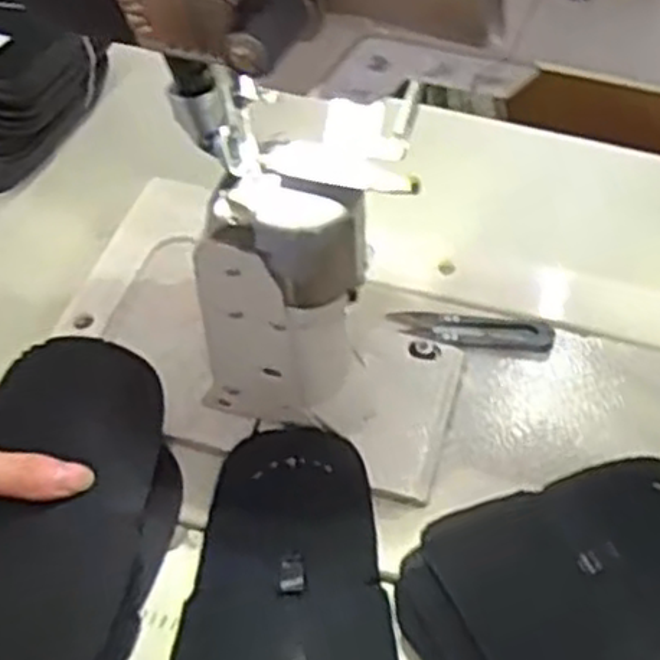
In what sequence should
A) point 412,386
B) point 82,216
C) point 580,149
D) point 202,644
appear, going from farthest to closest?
point 580,149 > point 82,216 > point 412,386 > point 202,644

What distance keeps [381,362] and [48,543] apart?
0.642 feet

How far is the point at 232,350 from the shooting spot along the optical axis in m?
0.483

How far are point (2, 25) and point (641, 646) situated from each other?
1.839 feet

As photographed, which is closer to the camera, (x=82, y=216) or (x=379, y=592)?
(x=379, y=592)

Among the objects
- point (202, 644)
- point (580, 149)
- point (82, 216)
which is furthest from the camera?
point (580, 149)

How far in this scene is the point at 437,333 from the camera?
56.5cm

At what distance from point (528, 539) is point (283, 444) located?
0.452 feet

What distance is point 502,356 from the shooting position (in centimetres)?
55.8

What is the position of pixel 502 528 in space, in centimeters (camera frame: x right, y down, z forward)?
(8.7, 9.8, 47.4)

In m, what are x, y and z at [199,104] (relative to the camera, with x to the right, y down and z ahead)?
(-0.052, -0.091, 0.376)

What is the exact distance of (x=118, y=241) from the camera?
62.2cm

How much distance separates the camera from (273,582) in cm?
48.5

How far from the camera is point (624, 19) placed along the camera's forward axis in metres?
0.242

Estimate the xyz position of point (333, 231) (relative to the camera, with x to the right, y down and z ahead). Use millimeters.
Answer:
(2, -43, 401)

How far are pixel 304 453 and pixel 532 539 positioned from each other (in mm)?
128

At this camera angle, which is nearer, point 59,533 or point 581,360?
point 59,533

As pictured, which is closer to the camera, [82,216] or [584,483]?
[584,483]

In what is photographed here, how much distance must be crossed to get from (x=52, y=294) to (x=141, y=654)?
9.21 inches

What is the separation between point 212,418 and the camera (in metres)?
0.532

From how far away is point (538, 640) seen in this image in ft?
1.429

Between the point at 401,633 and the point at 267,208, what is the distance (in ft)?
0.705

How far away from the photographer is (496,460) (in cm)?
52.5
